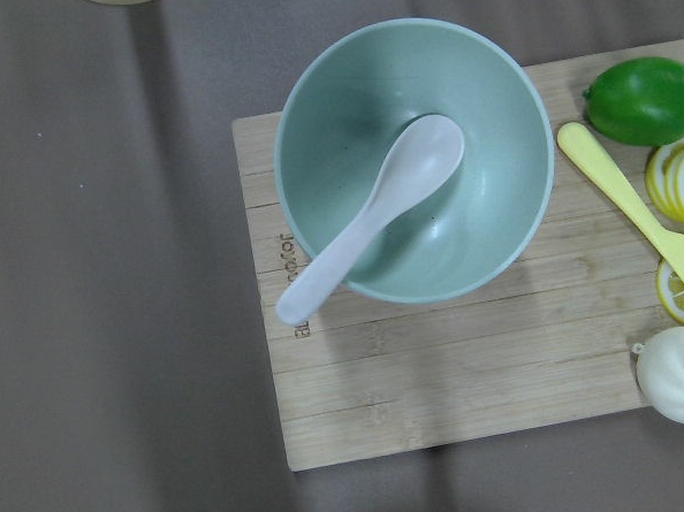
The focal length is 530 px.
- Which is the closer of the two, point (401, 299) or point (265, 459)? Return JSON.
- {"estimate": "point (401, 299)"}
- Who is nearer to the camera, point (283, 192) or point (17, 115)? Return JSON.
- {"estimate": "point (283, 192)"}
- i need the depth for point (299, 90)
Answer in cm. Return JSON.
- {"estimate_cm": 25.2}
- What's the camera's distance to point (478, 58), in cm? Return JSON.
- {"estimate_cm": 26.4}
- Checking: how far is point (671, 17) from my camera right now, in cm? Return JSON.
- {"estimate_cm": 37.9}
